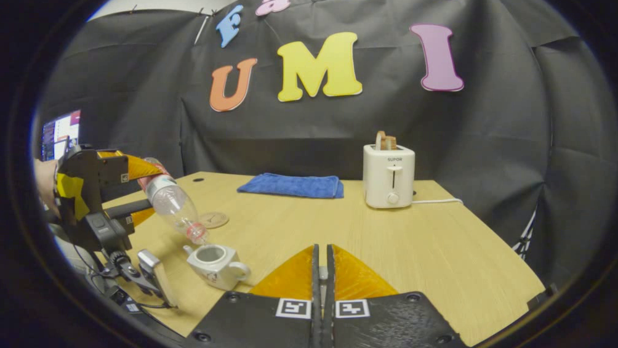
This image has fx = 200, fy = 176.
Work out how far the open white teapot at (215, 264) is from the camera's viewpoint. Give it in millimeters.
199 mm
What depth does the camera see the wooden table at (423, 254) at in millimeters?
267 mm
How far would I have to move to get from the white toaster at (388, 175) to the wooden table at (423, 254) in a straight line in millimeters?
235 mm
